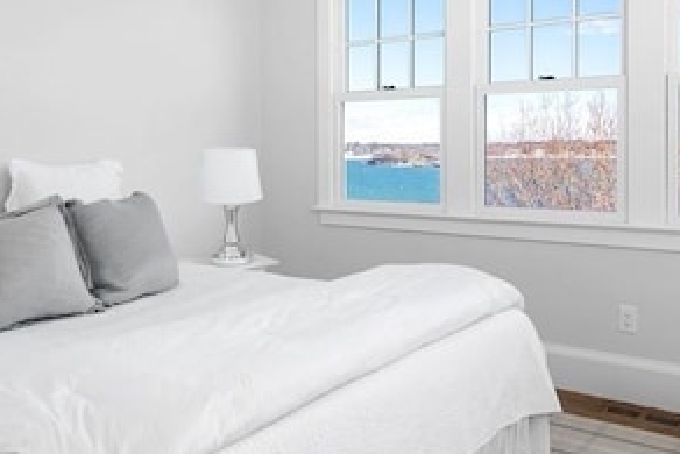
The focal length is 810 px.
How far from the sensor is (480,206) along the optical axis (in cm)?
453

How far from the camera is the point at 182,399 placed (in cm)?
169

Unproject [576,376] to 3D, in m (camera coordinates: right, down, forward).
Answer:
(1.18, 0.75, 4.25)

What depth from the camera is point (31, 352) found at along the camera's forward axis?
7.52 feet

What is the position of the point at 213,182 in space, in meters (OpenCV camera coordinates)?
(-0.68, -0.24, 4.30)

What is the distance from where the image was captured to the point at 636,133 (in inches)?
159

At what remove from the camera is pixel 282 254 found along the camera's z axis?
17.1ft

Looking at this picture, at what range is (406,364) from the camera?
244 centimetres

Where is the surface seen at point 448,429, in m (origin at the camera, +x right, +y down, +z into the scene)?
(0.32, 0.62, 2.54)

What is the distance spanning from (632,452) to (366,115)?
244 centimetres

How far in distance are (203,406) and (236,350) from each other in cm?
38

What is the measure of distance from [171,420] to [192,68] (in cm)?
344

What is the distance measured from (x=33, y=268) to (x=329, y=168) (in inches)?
102

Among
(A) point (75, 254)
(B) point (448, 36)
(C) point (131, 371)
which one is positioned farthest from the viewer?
(B) point (448, 36)

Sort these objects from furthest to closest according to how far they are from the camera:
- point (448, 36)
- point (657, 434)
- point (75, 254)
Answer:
1. point (448, 36)
2. point (657, 434)
3. point (75, 254)

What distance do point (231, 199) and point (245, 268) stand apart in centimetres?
42

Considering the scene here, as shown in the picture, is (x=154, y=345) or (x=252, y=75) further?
(x=252, y=75)

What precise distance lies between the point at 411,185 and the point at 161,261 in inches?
77.8

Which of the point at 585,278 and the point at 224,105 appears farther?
the point at 224,105

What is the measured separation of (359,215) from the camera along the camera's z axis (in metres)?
4.91

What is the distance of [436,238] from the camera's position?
465 centimetres

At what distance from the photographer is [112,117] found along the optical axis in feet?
13.9

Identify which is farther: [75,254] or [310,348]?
[75,254]
